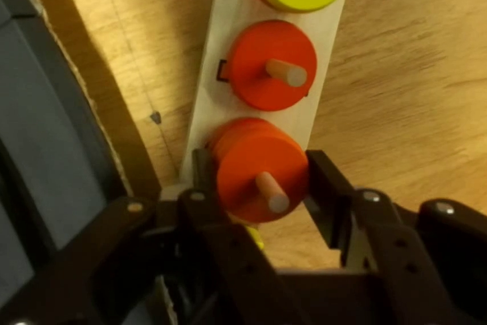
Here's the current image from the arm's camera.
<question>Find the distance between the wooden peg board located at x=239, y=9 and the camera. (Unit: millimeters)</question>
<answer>Roughly 168 millimeters from the viewpoint.</answer>
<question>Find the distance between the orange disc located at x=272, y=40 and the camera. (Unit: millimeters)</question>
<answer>Roughly 163 millimeters from the viewpoint.</answer>
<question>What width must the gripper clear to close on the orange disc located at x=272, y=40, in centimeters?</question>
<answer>Just about 3.5 centimeters.</answer>
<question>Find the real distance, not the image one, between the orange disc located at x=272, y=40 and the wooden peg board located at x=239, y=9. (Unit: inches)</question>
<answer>I get 0.7 inches.</answer>
